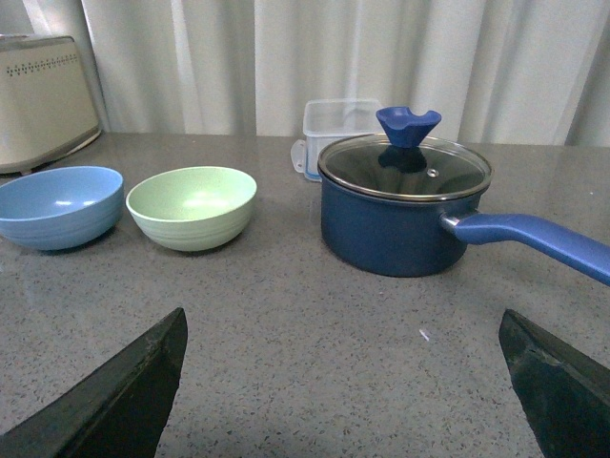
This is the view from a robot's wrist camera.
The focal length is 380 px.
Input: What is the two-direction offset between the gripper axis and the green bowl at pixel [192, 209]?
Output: Left: 0.144m, down: 0.131m
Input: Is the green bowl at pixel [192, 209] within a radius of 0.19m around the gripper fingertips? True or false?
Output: False
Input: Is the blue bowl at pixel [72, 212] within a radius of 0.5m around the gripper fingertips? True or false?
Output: True
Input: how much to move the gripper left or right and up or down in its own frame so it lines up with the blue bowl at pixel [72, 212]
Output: Left: 0.232m, down: 0.093m
